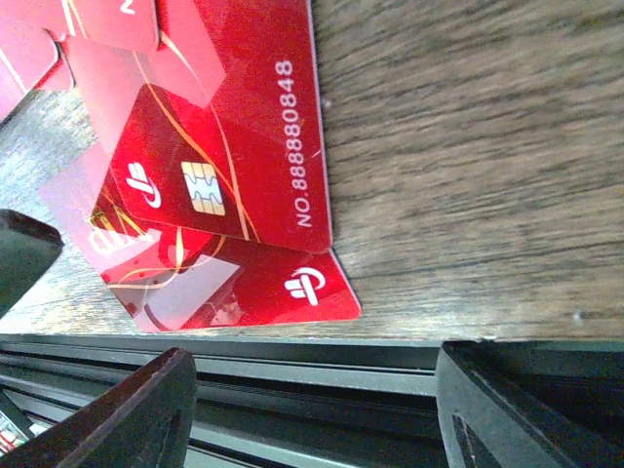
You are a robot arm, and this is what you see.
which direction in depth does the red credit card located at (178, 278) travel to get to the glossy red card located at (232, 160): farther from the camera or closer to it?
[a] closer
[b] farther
a
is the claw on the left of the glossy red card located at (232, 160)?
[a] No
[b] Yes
a
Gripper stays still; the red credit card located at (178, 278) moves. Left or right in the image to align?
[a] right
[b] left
a
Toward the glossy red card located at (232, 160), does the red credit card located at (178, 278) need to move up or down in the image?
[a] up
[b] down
a
